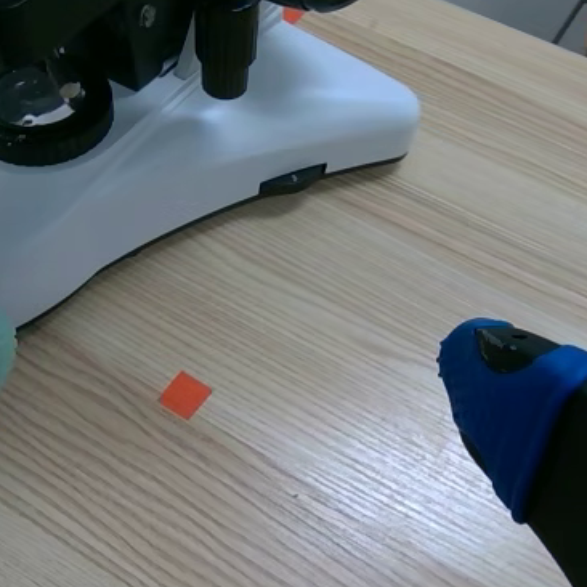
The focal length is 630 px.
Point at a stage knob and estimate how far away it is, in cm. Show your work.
Location: (228, 28)
Endpoints: (196, 19), (258, 23)
Apparent span = √((258 − 196)² + (23 − 19)²) = 62 px
Actual span ≈ 2.6 cm
Distance from the camera = focal length × actual span / apparent span = 630 × 2.6 / 62 = 26.4 cm
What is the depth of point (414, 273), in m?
0.351
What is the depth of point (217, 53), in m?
0.263
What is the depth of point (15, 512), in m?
0.268
